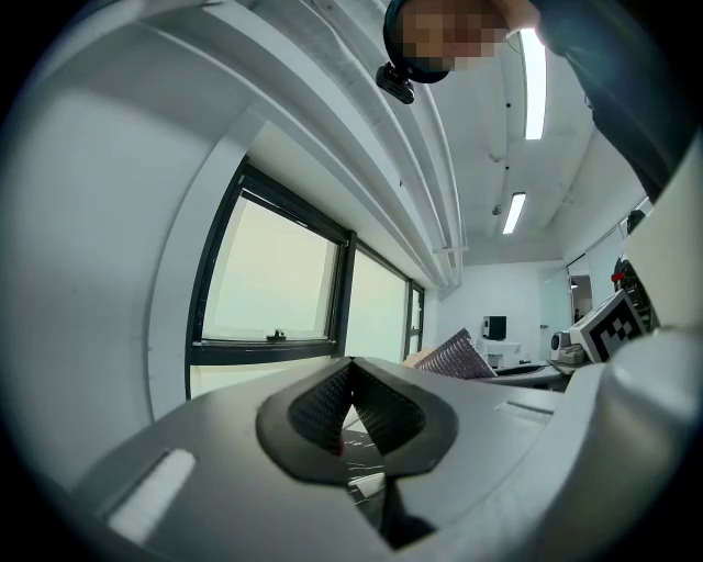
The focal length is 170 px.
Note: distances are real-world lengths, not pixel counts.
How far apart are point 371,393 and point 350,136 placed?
1040 mm

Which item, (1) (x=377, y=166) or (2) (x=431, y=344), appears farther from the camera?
(2) (x=431, y=344)

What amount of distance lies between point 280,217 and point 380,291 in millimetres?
1291

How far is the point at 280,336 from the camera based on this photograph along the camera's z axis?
83.8 centimetres

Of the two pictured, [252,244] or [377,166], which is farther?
[377,166]

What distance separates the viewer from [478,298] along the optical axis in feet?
10.328

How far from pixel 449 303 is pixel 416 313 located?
45.82 inches

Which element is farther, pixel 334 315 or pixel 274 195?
pixel 334 315

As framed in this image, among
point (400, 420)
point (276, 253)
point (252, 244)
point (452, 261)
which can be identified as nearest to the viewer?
point (400, 420)

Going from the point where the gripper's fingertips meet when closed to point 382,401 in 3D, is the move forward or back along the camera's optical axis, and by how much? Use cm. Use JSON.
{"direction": "back", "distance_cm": 3.7}

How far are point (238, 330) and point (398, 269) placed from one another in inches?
75.55

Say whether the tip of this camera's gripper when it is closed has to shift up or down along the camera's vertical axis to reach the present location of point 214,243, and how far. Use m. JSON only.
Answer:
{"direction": "up", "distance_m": 0.188}

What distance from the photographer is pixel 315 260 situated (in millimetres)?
1105

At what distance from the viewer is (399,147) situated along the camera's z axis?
0.712m

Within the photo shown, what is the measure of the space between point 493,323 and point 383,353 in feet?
8.643

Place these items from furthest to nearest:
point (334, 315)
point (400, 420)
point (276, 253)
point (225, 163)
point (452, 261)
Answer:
point (452, 261) > point (334, 315) > point (276, 253) > point (225, 163) > point (400, 420)

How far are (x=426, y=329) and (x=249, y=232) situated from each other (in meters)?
3.329

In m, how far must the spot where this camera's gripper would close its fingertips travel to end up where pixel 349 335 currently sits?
1.293

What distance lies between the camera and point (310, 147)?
62.1 cm

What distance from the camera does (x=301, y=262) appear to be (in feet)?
3.320

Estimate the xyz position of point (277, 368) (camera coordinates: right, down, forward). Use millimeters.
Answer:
(-397, 507, 803)

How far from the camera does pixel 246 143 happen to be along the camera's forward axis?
39.5 centimetres

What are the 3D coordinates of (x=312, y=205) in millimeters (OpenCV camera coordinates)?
(-237, -457, 1003)

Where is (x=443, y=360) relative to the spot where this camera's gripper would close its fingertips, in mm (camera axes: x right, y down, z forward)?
(101, 44, 55)

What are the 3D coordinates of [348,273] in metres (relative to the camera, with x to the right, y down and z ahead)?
(-0.005, -0.021, 1.223)

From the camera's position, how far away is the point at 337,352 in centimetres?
108.4

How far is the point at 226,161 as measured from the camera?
1.167ft
